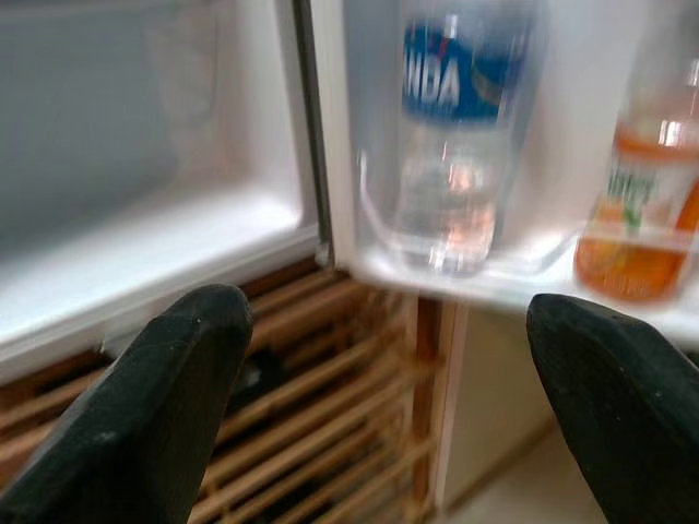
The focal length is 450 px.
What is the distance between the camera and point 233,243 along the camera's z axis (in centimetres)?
39.2

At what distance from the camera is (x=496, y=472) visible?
86.9 centimetres

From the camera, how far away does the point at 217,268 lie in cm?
37.7

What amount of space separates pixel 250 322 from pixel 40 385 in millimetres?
333

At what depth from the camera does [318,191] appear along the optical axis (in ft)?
1.361

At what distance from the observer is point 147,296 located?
354mm

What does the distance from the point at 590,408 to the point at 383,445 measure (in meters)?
0.717

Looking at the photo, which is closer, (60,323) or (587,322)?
(587,322)

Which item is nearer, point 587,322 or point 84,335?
point 587,322

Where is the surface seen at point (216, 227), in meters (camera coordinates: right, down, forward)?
(-0.126, -0.031, 0.411)

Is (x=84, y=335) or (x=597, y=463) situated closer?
(x=597, y=463)

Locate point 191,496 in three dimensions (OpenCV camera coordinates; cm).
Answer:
(-2.7, 4.0, 7.4)

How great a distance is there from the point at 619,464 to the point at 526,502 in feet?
3.070

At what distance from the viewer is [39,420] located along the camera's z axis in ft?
1.079

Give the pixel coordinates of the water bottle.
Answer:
(453, 132)

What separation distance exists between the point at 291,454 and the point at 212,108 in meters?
0.378

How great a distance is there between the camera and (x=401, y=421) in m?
0.716

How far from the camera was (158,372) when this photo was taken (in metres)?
0.062
